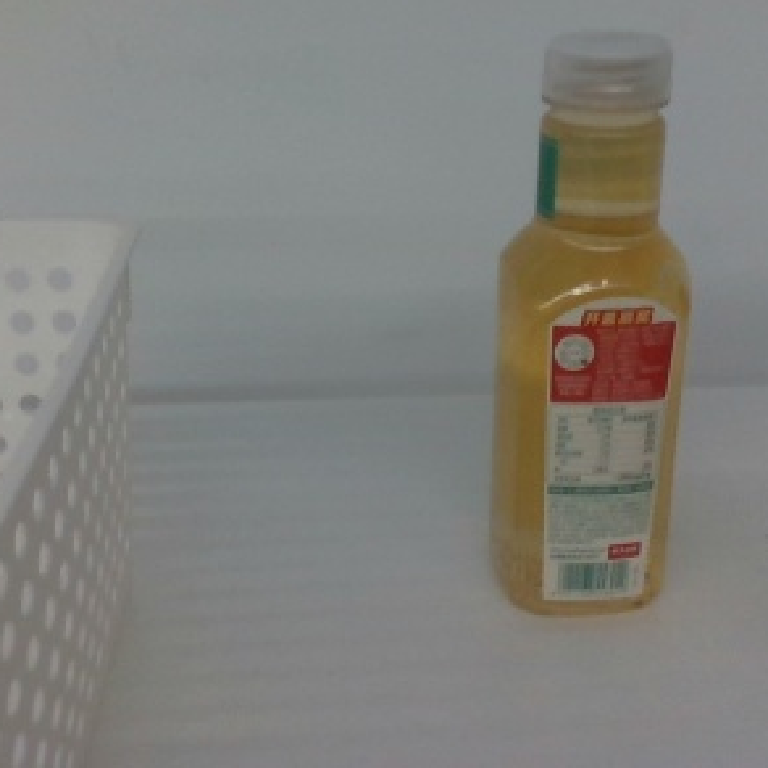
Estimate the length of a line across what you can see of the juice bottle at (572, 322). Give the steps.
Physical size ~ 6.1 cm
Opposite edges: (501, 320), (687, 327)
Apparent size = sqrt((687 - 501)**2 + (327 - 320)**2) = 186 px
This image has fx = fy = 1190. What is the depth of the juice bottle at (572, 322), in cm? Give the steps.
Distance from the camera = focal length * physical size / apparent size = 1190 * 6.1 / 186 = 39.0 cm
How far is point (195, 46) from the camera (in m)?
0.575
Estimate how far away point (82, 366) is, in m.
0.314
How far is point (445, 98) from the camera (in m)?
0.588
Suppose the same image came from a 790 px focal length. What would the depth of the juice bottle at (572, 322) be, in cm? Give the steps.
Distance from the camera = focal length * physical size / apparent size = 790 * 6.1 / 186 = 25.9 cm
